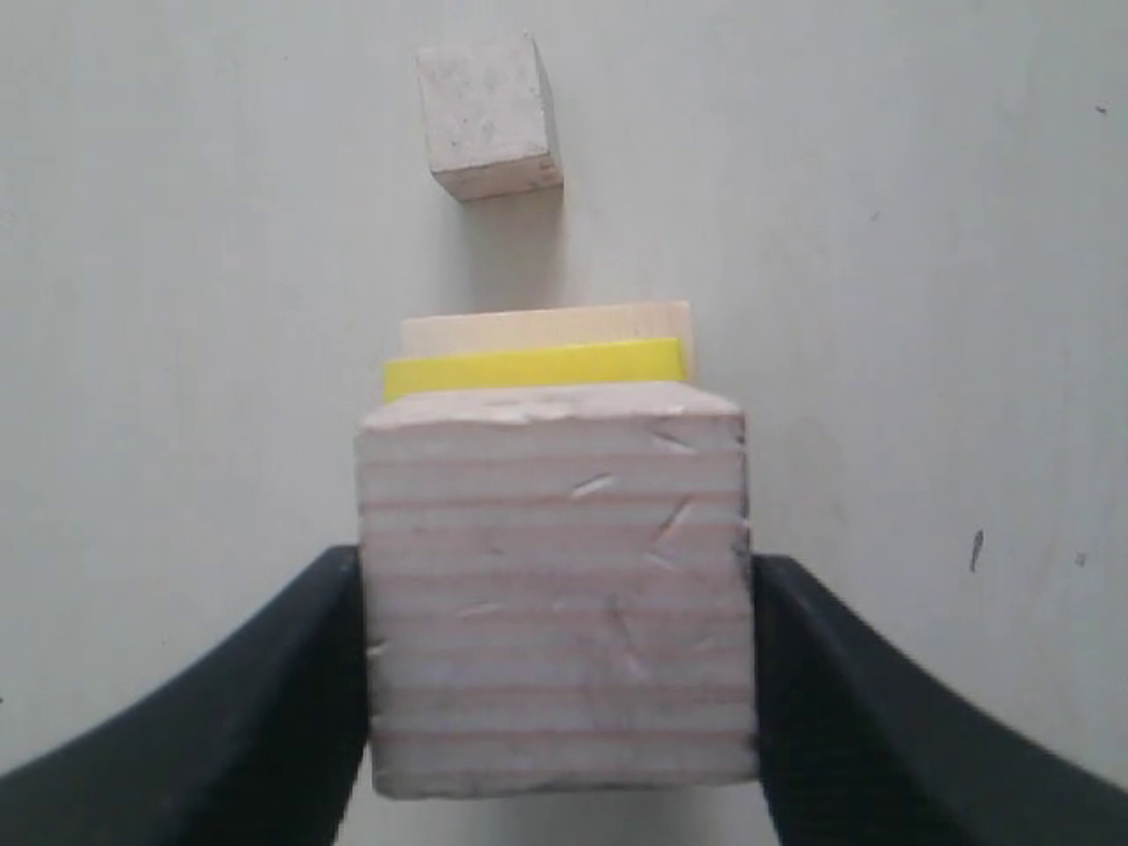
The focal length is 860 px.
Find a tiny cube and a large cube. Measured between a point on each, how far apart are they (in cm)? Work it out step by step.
Tiny cube: at (487, 104), depth ≈ 27.5 cm
Large cube: at (554, 533), depth ≈ 10.8 cm
Gap across the image ≈ 10.9 cm
Depth gap = 27.5 − 10.8 = 16.7 cm
Distance = √(gap across the image² + depth gap²) = √(10.9² + 16.7²) = 19.9 cm
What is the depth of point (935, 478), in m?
0.29
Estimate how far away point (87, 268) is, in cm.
33.1
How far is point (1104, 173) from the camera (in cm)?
28.8
